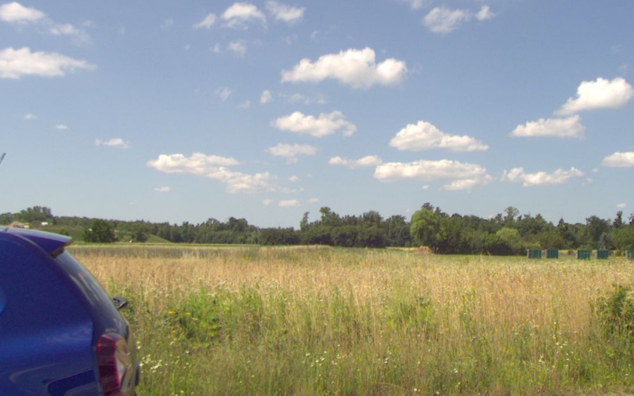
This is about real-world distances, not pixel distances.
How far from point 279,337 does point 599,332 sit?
3.91m

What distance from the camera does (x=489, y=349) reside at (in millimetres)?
7380

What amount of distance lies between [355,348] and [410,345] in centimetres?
80

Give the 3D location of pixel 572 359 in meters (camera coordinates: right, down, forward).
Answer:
(2.99, 1.82, 7.57)

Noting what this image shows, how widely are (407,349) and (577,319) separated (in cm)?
253

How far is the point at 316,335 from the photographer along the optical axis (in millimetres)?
7843

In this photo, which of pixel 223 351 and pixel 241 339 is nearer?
pixel 223 351

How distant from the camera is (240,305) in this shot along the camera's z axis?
8.50 metres

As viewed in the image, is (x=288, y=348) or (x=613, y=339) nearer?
(x=288, y=348)

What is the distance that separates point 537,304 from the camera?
866cm

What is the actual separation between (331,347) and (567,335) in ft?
11.2

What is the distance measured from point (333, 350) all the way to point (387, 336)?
69cm

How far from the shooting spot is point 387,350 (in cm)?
718

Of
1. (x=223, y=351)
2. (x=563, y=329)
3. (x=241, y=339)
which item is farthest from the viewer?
(x=563, y=329)

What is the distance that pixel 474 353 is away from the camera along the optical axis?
7357 mm

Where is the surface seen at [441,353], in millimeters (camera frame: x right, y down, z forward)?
(1377, 1640, 7137)

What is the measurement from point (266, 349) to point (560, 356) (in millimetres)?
3366

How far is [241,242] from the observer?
33.2 m

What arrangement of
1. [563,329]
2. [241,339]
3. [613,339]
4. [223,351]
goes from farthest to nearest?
[613,339] > [563,329] > [241,339] > [223,351]

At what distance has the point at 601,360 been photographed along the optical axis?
7656 millimetres

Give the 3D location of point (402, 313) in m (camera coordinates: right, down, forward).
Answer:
(1.15, 1.49, 8.79)

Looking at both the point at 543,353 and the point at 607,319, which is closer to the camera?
the point at 543,353

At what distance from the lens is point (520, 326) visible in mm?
8635
